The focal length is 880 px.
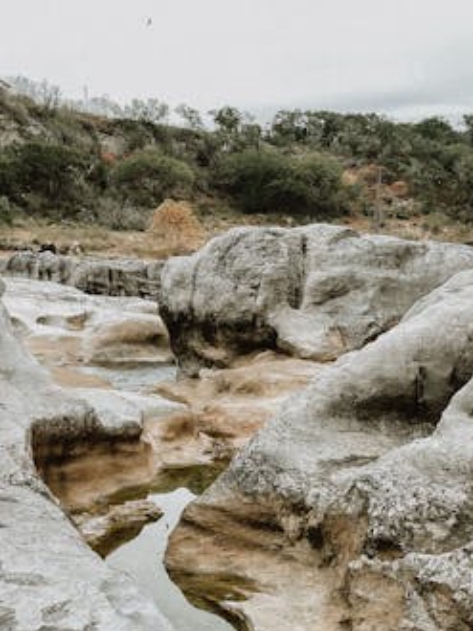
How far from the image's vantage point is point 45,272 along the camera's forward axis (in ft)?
98.5

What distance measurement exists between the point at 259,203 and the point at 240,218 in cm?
357

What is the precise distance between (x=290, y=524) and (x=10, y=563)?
3.38 m

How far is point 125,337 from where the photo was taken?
69.1ft

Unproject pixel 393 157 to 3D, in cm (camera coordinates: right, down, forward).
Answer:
(1239, -1244, 6920)

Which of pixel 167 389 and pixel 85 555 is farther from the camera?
pixel 167 389

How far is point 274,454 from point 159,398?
236 inches

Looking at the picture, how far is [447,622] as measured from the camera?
551 centimetres

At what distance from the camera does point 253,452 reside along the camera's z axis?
8.41m

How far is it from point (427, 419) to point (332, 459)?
4.45ft

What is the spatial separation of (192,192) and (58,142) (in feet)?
32.2

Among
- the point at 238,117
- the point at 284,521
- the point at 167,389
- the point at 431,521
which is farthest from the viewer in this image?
the point at 238,117

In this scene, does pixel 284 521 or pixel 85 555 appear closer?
pixel 85 555

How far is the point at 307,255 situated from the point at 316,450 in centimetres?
1014

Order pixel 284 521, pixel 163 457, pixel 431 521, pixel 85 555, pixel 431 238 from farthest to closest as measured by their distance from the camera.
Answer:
pixel 431 238, pixel 163 457, pixel 284 521, pixel 431 521, pixel 85 555

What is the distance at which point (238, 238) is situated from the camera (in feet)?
59.6

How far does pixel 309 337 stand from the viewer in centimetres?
1644

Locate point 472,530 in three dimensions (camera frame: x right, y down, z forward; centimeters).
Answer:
(164, 150, 605)

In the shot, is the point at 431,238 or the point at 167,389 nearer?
the point at 167,389

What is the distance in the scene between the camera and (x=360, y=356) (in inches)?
361

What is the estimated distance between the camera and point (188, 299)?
59.5ft

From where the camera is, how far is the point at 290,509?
7752mm

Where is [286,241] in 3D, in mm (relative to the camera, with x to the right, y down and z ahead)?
(1030, -1508, 18112)
